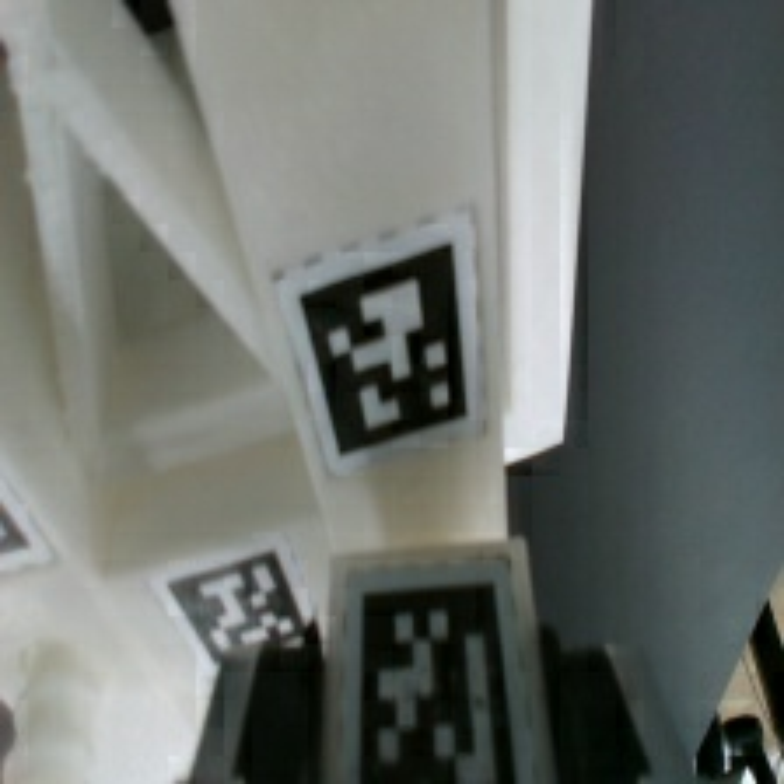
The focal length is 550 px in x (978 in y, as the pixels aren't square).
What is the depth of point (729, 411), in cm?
26.9
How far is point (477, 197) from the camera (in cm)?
6.6
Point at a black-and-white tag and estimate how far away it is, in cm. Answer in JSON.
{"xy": [386, 334], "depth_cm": 7.5}
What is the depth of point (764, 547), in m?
0.337
